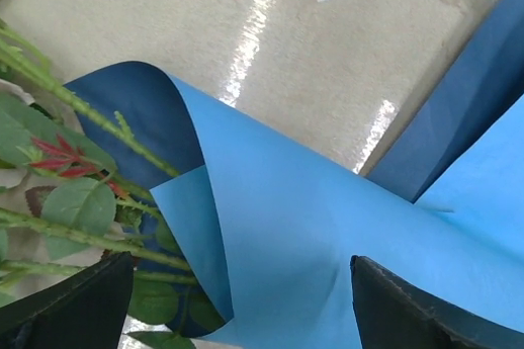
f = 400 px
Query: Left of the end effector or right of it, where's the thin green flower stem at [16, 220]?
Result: Left
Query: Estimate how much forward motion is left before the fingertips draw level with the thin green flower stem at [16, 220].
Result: 3.2 cm
